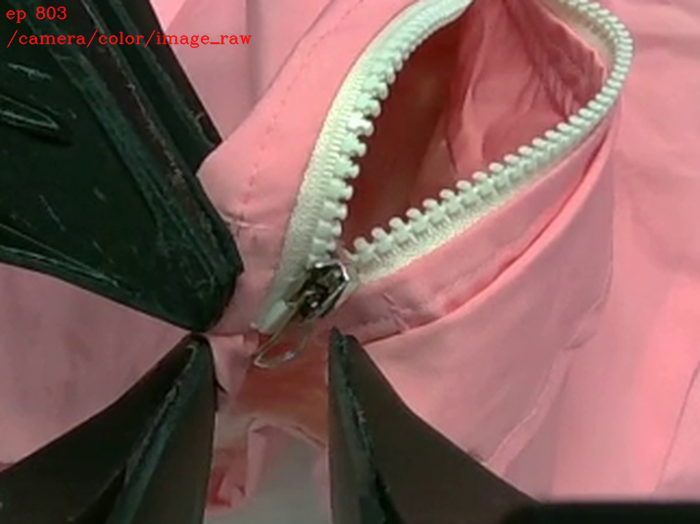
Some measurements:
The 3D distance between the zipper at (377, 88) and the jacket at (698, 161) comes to 19.3 cm.
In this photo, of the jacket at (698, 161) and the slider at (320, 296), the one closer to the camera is the slider.
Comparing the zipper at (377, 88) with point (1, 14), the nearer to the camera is point (1, 14).
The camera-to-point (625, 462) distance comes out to 28.7 cm.
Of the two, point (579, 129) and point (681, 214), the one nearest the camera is point (579, 129).
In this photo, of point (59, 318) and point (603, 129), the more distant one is point (59, 318).
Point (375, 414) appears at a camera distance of 10.5 cm.
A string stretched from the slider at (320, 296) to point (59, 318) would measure 18.3 cm.
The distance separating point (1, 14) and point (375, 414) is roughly 7.7 cm.
